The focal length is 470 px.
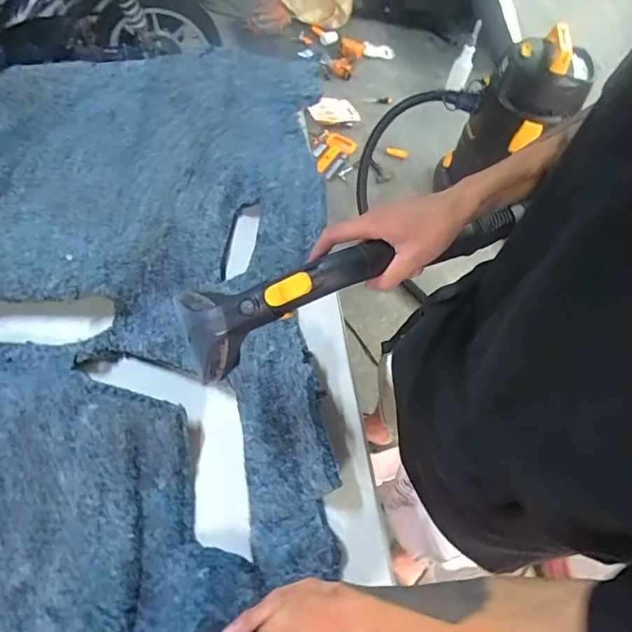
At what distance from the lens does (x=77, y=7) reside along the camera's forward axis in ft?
5.145

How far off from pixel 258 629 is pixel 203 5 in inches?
84.98

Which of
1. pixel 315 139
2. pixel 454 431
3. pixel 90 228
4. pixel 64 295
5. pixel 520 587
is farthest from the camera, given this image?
pixel 315 139

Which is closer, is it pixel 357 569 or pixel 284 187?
pixel 357 569

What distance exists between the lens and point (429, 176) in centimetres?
208.3

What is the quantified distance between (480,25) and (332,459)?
2.262 metres

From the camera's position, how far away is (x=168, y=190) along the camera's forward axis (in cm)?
79.3

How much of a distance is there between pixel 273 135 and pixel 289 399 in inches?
20.76

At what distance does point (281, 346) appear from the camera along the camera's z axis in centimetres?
67.9

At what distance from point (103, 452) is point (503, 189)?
1.730 feet

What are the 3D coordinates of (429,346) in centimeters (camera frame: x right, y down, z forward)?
(13.9, 3.7, 57.8)

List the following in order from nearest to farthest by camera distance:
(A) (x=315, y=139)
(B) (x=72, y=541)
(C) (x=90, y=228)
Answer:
(B) (x=72, y=541) < (C) (x=90, y=228) < (A) (x=315, y=139)

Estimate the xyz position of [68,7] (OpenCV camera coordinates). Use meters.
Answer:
(-0.805, -1.003, 1.539)

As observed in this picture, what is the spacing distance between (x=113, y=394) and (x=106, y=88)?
2.223 ft

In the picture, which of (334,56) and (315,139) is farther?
(334,56)

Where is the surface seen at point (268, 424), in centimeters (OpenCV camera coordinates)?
(-6.3, 14.2, 62.1)

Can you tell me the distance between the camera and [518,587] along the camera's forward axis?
36.8cm

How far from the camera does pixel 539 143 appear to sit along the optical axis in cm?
42.6

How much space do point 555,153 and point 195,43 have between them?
202.2 cm

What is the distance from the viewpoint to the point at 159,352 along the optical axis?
672mm

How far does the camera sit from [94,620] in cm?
50.0

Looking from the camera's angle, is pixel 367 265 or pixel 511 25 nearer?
pixel 367 265

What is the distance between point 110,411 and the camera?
0.576 metres
